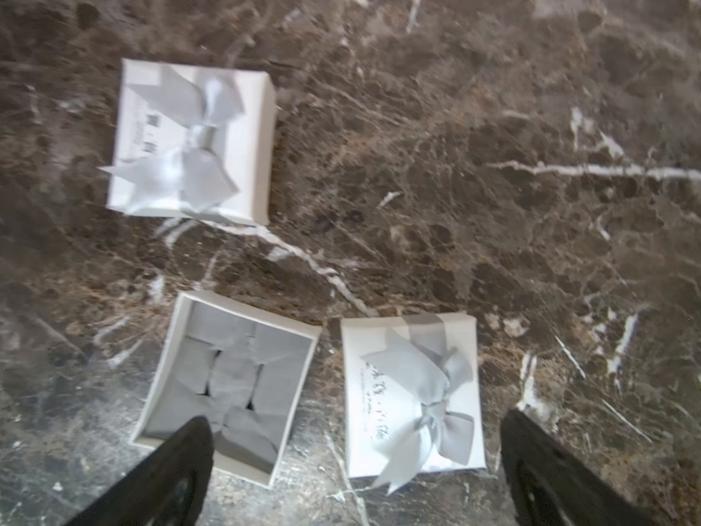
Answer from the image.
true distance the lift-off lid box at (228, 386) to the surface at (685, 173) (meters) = 0.313
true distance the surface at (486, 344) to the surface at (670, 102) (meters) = 0.199
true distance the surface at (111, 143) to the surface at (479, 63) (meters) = 0.242
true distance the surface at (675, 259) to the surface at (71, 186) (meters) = 0.389
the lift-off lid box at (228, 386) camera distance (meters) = 0.154
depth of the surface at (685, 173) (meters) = 0.193
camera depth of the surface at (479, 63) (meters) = 0.194
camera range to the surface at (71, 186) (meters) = 0.184
